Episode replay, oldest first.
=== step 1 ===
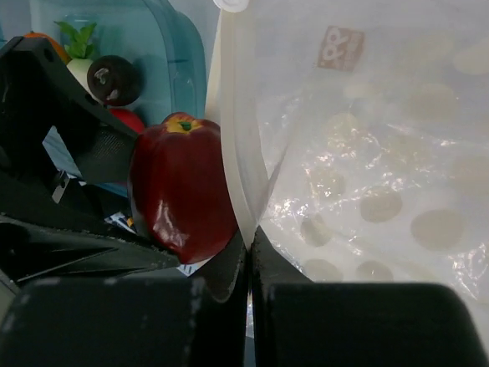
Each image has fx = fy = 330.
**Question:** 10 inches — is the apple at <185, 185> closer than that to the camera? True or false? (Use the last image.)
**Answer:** True.

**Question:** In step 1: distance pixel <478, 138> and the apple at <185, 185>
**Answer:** 10.3 inches.

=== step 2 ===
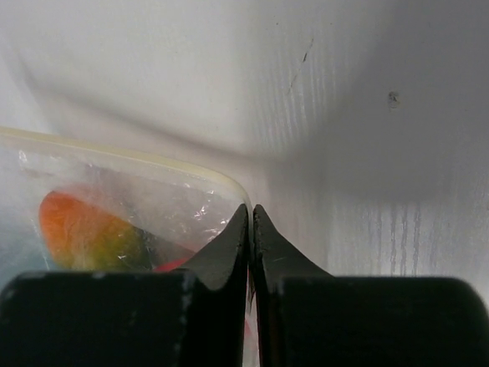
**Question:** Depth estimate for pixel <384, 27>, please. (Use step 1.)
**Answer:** 11.6 inches.

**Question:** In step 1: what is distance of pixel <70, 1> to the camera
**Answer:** 18.0 inches.

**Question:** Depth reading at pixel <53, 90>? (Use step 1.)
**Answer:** 7.8 inches.

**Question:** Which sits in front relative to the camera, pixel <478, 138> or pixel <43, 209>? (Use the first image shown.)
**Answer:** Pixel <43, 209>.

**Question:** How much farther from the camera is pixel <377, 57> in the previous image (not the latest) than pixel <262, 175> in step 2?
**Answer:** 6.2 inches.

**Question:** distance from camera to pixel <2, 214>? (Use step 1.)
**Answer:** 5.4 inches.

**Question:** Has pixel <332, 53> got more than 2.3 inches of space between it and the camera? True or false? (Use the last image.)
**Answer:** True.

